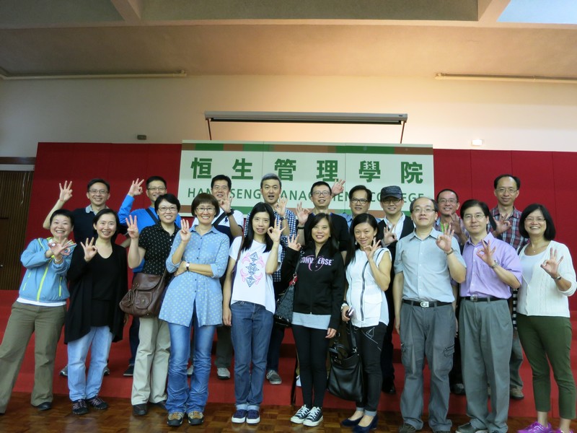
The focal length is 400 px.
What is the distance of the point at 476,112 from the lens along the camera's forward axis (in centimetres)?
655

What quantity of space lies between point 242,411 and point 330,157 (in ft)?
10.9

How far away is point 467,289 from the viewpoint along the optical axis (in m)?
2.48

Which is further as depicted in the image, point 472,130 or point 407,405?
point 472,130

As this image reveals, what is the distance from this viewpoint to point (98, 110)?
6859 mm

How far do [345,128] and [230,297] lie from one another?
180 inches

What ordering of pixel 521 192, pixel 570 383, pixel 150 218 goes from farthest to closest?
pixel 521 192 > pixel 150 218 > pixel 570 383

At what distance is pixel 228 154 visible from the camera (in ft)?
16.3

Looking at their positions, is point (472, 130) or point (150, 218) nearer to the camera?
point (150, 218)

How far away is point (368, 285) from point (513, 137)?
17.4ft

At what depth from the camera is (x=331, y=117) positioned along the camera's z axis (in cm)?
501

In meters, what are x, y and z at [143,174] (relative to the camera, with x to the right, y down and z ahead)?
(-2.11, -0.61, 5.84)

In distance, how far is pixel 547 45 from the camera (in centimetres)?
564

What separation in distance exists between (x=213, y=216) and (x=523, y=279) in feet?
6.62

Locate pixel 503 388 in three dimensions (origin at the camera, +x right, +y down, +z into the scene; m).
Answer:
(1.25, 1.00, 2.33)

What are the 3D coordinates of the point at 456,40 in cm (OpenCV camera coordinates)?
(236, -246, 562)

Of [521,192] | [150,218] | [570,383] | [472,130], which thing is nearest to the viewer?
[570,383]

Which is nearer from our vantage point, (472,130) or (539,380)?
(539,380)

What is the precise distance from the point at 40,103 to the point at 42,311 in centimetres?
565

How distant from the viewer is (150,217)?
3072 mm

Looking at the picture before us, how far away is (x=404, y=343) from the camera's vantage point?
8.15 feet

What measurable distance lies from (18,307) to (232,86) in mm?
5058

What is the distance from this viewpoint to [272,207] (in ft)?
10.2
